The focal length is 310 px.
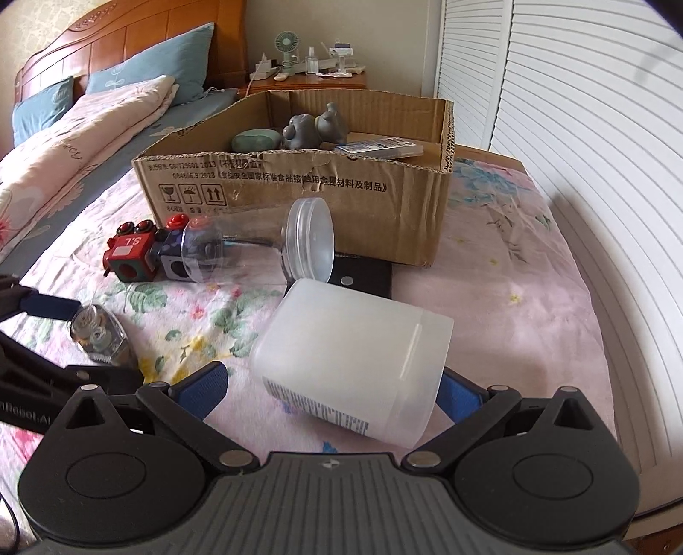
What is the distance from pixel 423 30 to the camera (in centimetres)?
101.5

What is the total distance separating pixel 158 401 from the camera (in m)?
0.074

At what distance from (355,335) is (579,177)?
46.3 cm

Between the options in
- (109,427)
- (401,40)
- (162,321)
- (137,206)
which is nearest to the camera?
(109,427)

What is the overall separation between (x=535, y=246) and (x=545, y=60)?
1.432 ft

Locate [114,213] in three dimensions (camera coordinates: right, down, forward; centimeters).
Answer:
(-25.4, -9.4, 30.4)

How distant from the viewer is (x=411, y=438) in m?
0.107

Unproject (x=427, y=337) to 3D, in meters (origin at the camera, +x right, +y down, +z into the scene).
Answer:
(0.036, 0.016, 0.115)

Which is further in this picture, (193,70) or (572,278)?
(193,70)

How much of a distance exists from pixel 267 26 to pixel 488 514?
5.283ft

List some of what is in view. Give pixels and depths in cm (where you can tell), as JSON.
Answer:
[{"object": "quilt", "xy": [77, 141], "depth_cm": 56.7}, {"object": "nightstand", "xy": [307, 83], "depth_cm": 96.0}, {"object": "frosted white plastic container", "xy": [354, 363]}]

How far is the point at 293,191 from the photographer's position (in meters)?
0.198

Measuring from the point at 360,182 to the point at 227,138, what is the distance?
23.9cm

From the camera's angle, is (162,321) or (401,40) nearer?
(162,321)

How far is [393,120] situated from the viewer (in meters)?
0.359

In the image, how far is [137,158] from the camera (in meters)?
0.219

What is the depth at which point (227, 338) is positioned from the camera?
0.618ft

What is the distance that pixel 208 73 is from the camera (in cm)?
104.6
